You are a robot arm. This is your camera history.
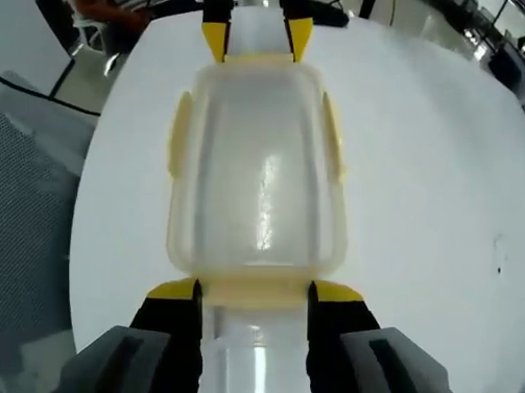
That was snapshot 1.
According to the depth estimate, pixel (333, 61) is 0.257m from the camera.
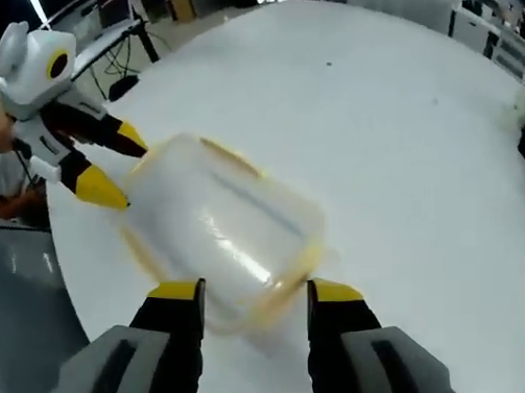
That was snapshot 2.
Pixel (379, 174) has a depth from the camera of 0.224m.
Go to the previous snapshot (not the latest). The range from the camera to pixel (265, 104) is 0.202m.
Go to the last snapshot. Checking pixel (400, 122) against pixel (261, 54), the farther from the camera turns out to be pixel (261, 54).
